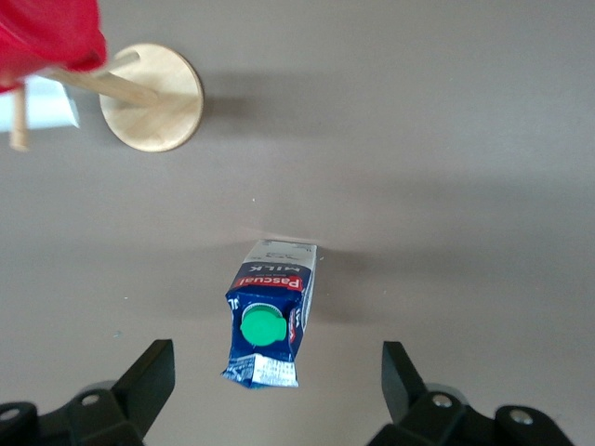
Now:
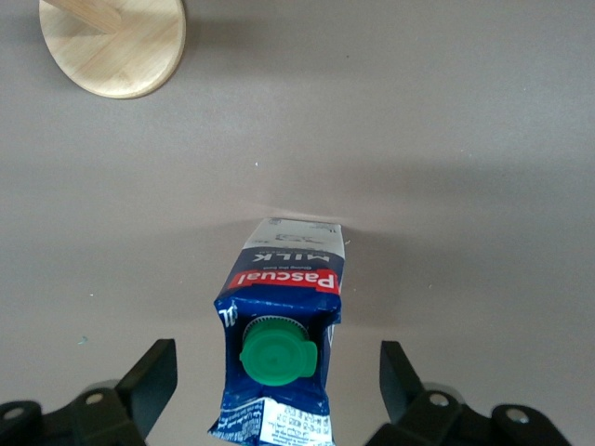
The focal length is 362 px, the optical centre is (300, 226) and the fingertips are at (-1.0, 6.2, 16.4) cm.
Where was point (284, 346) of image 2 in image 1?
[267, 321]
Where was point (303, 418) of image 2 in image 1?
[278, 365]
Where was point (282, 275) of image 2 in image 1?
[267, 279]
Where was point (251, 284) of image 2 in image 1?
[248, 285]
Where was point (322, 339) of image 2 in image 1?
[289, 317]
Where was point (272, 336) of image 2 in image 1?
[260, 315]
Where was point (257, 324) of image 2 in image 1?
[251, 308]
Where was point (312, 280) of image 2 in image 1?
[285, 282]
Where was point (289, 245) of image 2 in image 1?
[274, 261]
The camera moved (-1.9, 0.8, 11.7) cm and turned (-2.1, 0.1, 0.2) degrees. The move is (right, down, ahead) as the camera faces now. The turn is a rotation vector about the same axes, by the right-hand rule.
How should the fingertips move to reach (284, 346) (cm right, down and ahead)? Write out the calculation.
Same point in image 1: (267, 321)
Lens distortion: small
With the camera's turn undone = (267, 321) rotated by (2.1, -0.1, -0.2) degrees = (267, 307)
Disparity in y = 307 - 346 = -39 px
Pixels from centre = 307 - 226 = 81 px
Depth = (focal length * move down - pixels from centre * move ahead) / disparity = (362 * 0.8 - 81 * 11.7) / (-39) = (289.6 - 947.7) / (-39) = -658.1 / (-39) = 16.9 cm
Right of the camera = (x - centre x) * depth / focal length = (284 - 300) * 16.9 / 362 = -0.7 cm
Down from the camera = (y - centre y) * depth / focal length = (346 - 226) * 16.9 / 362 = 5.6 cm
From the fingertips = (right, down, depth) - fingertips = (-0.7, 5.6, 16.9) - (-1.0, 6.2, 16.4) = (0.3, -0.6, 0.5) cm
Is that point where the fingertips would close? maybe
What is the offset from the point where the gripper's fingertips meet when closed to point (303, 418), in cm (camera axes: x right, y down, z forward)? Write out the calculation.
Same point in image 1: (278, 365)
Lens distortion: small
With the camera's turn undone = (278, 365) rotated by (2.1, -0.1, -0.2) degrees = (278, 350)
Disparity in y = 350 - 418 = -68 px
Pixels from centre = 350 - 226 = 124 px
Depth = (focal length * move down - pixels from centre * move ahead) / disparity = (362 * 0.8 - 124 * 11.7) / (-68) = (289.6 - 1450.8) / (-68) = -1161.2 / (-68) = 17.1 cm
Right of the camera = (x - centre x) * depth / focal length = (303 - 300) * 17.1 / 362 = 0.1 cm
Down from the camera = (y - centre y) * depth / focal length = (418 - 226) * 17.1 / 362 = 9.1 cm
From the fingertips = (right, down, depth) - fingertips = (0.1, 9.1, 17.1) - (-1.0, 6.2, 16.4) = (1.1, 2.9, 0.7) cm
Is that point where the fingertips would close? no
